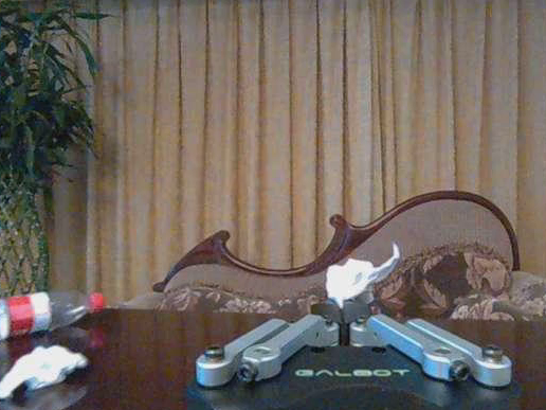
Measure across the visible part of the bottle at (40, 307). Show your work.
Real size ≈ 6.1 cm
Endpoints: (38, 292), (45, 330)
Size in pixels = √((45 - 38)² + (330 - 292)²) = 39 px
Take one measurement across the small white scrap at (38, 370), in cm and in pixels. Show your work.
Real size ≈ 4.2 cm
Endpoints: (33, 350), (43, 385)
Size in pixels = √((43 - 33)² + (385 - 350)²) = 36 px
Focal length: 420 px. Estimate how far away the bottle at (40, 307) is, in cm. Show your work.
Depth = focal length × real size / size in pixels = 420 × 6.1 / 39 = 65.7 cm
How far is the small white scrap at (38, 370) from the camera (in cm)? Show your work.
Depth = focal length × real size / size in pixels = 420 × 4.2 / 36 = 49.0 cm
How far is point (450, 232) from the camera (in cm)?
182.8
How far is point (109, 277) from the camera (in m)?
2.633
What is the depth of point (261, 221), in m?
2.526
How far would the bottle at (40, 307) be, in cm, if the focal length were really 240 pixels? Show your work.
Depth = focal length × real size / size in pixels = 240 × 6.1 / 39 = 37.5 cm
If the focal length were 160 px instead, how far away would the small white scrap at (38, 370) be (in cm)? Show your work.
Depth = focal length × real size / size in pixels = 160 × 4.2 / 36 = 18.7 cm
